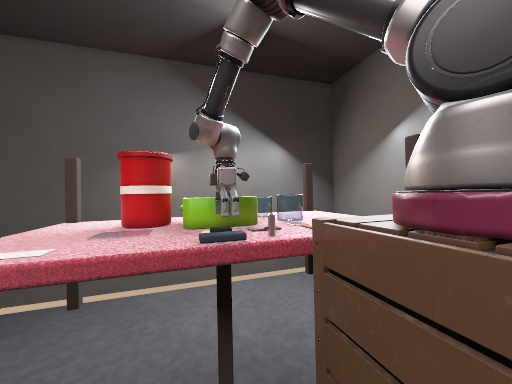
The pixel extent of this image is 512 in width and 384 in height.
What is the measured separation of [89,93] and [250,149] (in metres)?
1.599

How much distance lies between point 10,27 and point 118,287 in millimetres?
2344

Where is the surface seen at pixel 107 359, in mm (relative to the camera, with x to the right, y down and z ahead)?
(-823, 929, 1237)

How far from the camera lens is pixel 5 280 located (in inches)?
15.98

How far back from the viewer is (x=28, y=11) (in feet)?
5.394

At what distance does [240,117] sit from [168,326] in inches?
80.40

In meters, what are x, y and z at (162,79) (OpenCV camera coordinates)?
(-0.941, -1.132, 2.244)

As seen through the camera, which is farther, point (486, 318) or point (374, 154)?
point (374, 154)

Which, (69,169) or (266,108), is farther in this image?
(266,108)

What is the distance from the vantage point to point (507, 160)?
18.8 cm

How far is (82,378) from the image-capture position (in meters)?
1.110

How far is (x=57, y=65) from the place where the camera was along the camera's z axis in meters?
1.981

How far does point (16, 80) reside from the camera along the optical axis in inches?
74.51

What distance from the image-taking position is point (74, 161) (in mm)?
1071

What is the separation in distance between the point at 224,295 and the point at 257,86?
2361mm

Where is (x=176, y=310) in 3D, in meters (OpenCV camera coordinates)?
(-0.623, 0.928, 1.747)

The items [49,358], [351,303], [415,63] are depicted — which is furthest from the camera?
[49,358]

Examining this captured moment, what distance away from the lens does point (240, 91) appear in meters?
2.490

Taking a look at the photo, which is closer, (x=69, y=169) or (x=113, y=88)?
(x=69, y=169)

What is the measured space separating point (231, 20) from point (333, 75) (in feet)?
8.381

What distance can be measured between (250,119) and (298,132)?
0.613 meters

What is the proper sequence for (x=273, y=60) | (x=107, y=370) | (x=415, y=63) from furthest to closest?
(x=273, y=60) > (x=107, y=370) > (x=415, y=63)

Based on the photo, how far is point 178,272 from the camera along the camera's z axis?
2.264 m
